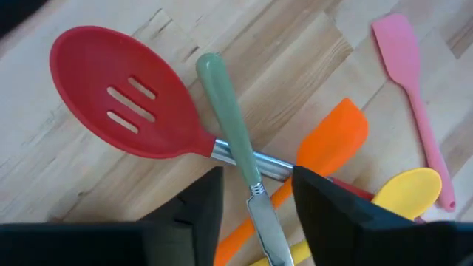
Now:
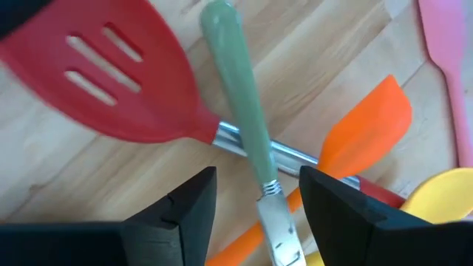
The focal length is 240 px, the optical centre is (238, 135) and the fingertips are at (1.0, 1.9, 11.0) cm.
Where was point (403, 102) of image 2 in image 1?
[359, 118]
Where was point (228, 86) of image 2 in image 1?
[217, 114]
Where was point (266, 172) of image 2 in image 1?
[252, 177]
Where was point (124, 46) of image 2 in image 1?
[143, 89]
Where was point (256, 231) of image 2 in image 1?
[248, 226]
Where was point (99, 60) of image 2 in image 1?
[127, 101]
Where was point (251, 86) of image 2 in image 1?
[236, 112]
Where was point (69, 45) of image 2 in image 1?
[108, 94]
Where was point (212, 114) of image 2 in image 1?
[209, 134]
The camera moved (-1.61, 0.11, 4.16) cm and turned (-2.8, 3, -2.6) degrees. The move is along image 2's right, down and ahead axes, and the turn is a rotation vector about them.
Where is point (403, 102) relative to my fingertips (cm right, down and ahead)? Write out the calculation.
Match in image 1: (359, 118)
Lens distortion: small
Without the rotation = (359, 118) rotated by (2.8, -3, 2.6) degrees = (345, 112)
Disparity in x = 345 - 403 = -58 px
Pixels from centre = 345 - 238 = 107 px
Depth = (focal length * move right - pixels from centre * move ahead) / disparity = (240 * (-1.61) - 107 * 4.16) / (-58) = (-386.4 - 445.12) / (-58) = -831.52 / (-58) = 14.3 cm
Right of the camera ≈ 10.0 cm
Down from the camera ≈ -2.0 cm
Offset = (right, down, depth) - fingertips = (10.0, -2.0, 14.3) - (1.0, 1.9, 11.0) = (9.0, -3.9, 3.3) cm
Between the fingers? no
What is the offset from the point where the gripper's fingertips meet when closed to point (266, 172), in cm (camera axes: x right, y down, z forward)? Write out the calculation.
Match in image 1: (252, 177)
Lens distortion: small
Without the rotation = (252, 177) rotated by (2.8, -3, 2.6) degrees = (238, 165)
Disparity in x = 238 - 266 = -28 px
Pixels from centre = 238 - 238 = 0 px
Depth = (focal length * move right - pixels from centre * move ahead) / disparity = (240 * (-1.61) - 0 * 4.16) / (-28) = (-386.4 - 0) / (-28) = -386.4 / (-28) = 13.8 cm
Right of the camera = (x - centre x) * depth / focal length = (266 - 238) * 13.8 / 240 = 1.6 cm
Down from the camera = (y - centre y) * depth / focal length = (172 - 135) * 13.8 / 240 = 2.1 cm
Offset = (right, down, depth) - fingertips = (1.6, 2.1, 13.8) - (1.0, 1.9, 11.0) = (0.6, 0.2, 2.8) cm
Between the fingers? no
